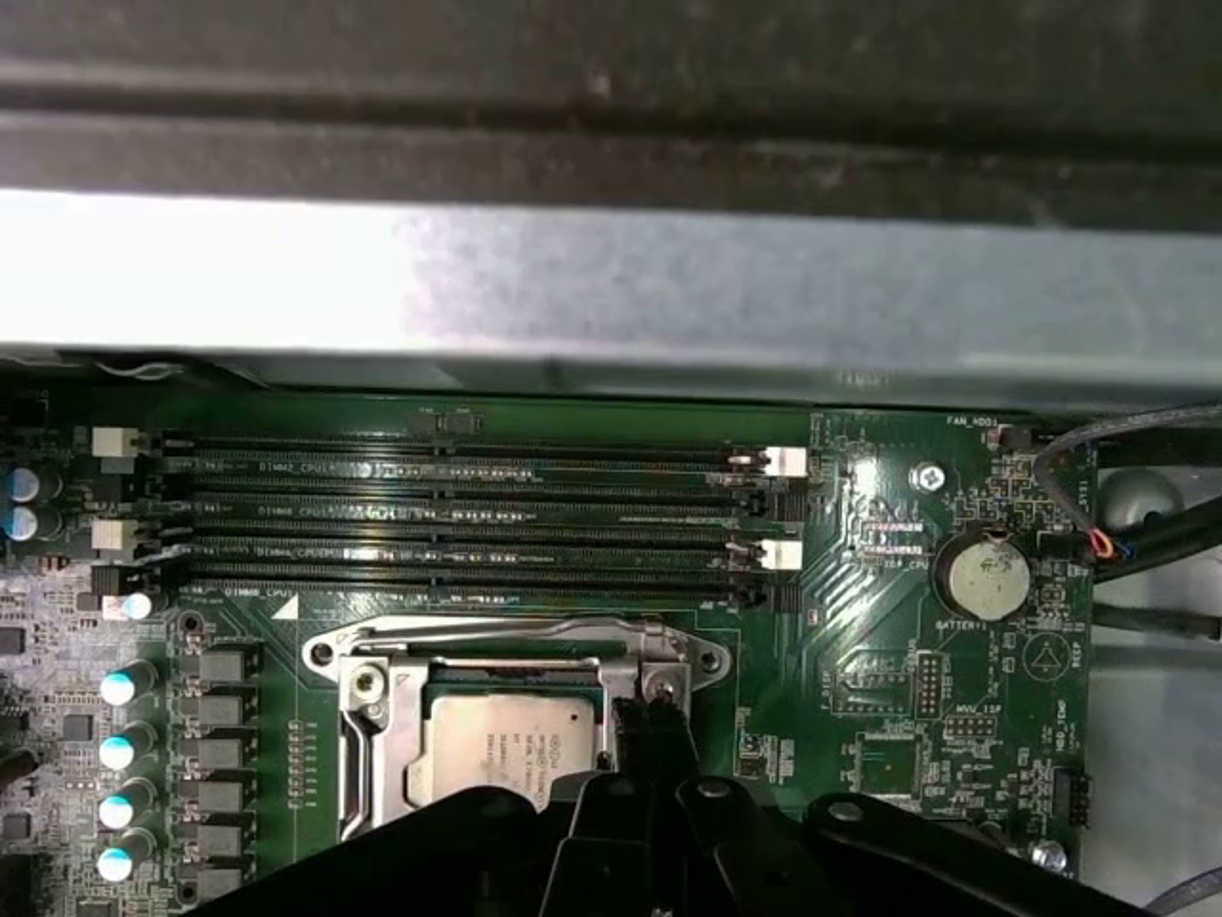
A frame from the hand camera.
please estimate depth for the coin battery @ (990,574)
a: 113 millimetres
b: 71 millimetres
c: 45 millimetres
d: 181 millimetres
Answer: d
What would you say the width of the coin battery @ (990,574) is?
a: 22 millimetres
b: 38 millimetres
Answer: a
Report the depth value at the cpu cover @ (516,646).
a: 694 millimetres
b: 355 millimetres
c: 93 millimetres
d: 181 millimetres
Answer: d
